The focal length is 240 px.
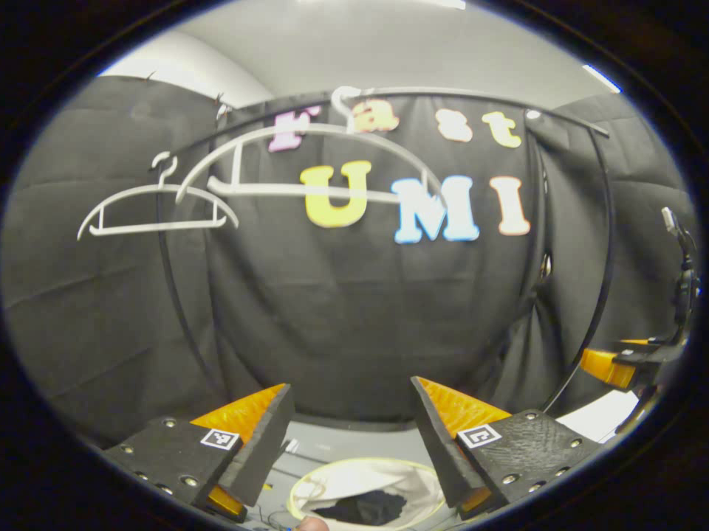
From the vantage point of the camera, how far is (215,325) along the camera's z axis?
3.435 ft

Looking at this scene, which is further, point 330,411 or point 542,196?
point 330,411

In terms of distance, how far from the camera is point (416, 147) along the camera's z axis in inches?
35.03

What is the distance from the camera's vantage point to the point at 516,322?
2.949 feet

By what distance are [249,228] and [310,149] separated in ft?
1.736

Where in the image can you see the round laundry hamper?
(348, 483)

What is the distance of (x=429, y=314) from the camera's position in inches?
37.46

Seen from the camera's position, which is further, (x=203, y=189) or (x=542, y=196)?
(x=203, y=189)

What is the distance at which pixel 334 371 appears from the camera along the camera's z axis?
3.367 ft

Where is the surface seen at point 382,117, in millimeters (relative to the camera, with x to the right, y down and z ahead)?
(145, -821, 934)

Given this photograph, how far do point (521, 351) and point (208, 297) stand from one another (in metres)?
1.524

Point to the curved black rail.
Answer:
(506, 97)

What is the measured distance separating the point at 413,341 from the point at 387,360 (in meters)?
0.156

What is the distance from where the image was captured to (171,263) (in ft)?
2.696

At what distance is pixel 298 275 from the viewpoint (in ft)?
3.344

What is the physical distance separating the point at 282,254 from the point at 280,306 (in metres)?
0.275

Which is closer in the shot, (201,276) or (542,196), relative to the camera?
(542,196)

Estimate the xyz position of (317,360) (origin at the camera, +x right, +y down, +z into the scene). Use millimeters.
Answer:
(-175, 514, 1032)

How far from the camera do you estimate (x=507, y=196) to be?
2.720ft
